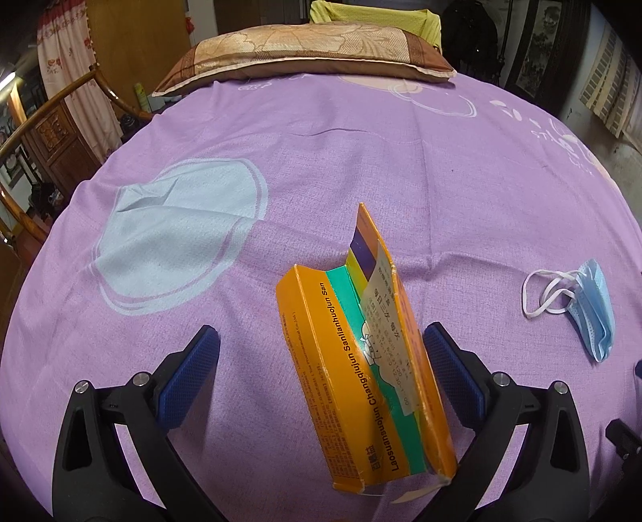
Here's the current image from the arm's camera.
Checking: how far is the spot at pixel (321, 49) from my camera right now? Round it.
Roughly 13 in.
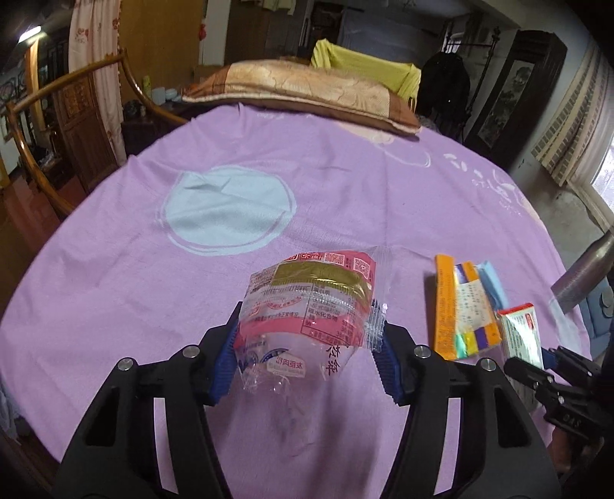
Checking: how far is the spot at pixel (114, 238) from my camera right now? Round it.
Roughly 7 in.
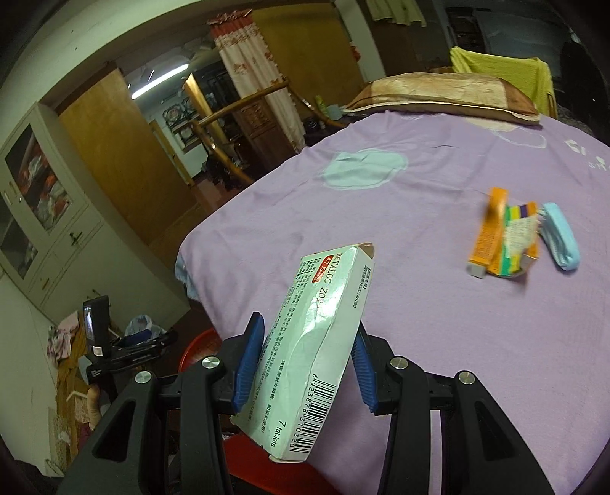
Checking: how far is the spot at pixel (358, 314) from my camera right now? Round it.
Roughly 4 in.
